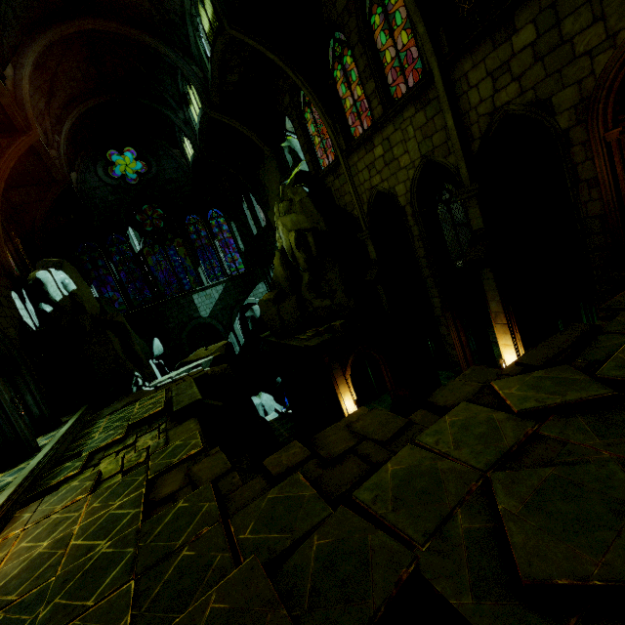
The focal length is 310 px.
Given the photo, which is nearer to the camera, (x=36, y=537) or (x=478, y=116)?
(x=36, y=537)

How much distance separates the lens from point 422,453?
4.11 meters

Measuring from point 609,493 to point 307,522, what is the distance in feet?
9.71

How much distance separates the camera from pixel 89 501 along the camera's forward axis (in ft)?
20.3

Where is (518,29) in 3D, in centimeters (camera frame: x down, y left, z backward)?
(-727, -528, -803)

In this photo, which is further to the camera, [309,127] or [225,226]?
[225,226]

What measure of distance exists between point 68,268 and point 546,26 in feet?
70.5

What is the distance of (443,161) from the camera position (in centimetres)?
1121

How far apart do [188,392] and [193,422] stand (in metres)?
2.24

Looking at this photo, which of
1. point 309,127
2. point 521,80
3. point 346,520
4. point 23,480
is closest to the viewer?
point 346,520

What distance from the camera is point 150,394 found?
14.2 metres

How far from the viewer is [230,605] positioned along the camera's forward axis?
2861 millimetres

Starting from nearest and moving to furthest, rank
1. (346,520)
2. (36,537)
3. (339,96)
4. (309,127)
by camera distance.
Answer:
(346,520) < (36,537) < (339,96) < (309,127)

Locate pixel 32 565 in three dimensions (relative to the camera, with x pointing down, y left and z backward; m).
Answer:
(3.87, 4.28, -4.78)

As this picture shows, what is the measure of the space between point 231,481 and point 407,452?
3.04 metres

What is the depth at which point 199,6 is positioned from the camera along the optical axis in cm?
1574

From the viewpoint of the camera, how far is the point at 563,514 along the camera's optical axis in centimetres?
266

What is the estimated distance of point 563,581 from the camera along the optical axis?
7.33ft

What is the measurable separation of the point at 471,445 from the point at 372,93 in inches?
531

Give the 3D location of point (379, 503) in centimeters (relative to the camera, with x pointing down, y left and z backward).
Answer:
(219, -77, -359)

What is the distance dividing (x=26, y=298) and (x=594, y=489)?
20127mm

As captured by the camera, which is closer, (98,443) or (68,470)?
(68,470)

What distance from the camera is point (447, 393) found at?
540cm
